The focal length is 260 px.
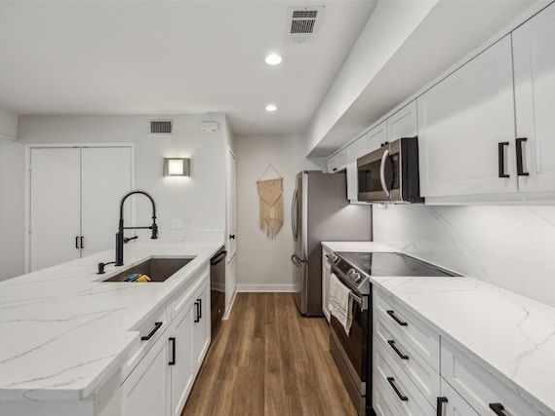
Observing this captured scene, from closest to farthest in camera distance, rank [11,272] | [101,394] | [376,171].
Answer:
[101,394]
[376,171]
[11,272]

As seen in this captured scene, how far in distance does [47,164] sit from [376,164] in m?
3.96

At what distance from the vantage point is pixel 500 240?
151 cm

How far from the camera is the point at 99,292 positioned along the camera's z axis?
1249 mm

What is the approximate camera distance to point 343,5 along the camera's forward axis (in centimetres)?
157

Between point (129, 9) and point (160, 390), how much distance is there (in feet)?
7.09

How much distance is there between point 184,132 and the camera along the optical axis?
3.37m

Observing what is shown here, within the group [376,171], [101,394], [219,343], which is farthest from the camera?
[219,343]

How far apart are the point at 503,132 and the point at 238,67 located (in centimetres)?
192

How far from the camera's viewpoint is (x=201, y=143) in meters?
3.37

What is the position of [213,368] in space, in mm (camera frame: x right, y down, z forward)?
(-561, 1389, 2257)

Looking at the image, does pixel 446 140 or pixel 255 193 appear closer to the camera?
pixel 446 140

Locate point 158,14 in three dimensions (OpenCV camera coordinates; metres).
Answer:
(-0.74, -1.20, 1.60)

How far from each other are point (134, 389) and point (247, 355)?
5.37ft

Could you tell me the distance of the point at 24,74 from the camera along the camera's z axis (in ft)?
7.56

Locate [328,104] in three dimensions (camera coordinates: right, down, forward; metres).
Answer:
(0.51, -1.06, 2.74)

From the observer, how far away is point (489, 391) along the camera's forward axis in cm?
85

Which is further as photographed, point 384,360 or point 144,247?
point 144,247

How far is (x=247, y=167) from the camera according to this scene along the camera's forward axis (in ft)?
14.4

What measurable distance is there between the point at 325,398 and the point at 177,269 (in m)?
1.55

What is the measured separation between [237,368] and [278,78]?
2.63 m

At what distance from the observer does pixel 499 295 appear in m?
1.40

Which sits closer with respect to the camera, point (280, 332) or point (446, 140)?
point (446, 140)
